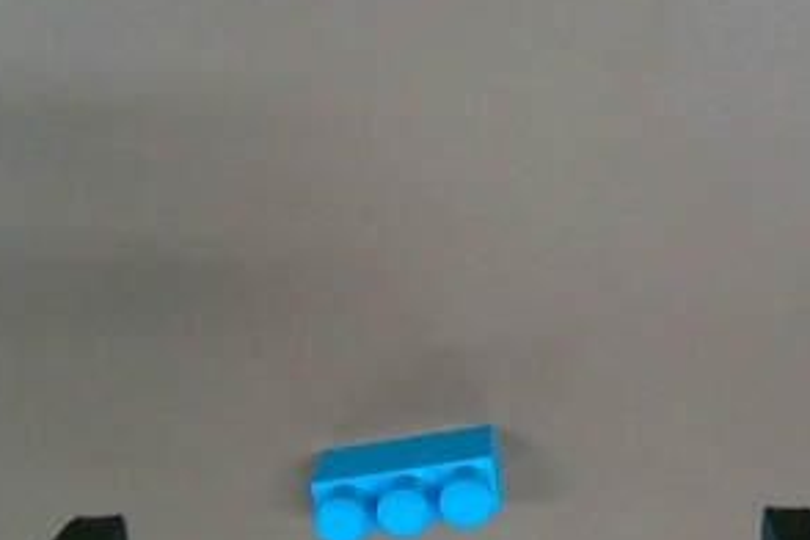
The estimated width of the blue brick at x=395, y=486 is 5.4 cm.
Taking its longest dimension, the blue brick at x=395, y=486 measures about 9.6 cm.
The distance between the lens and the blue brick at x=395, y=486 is 54.7 cm.
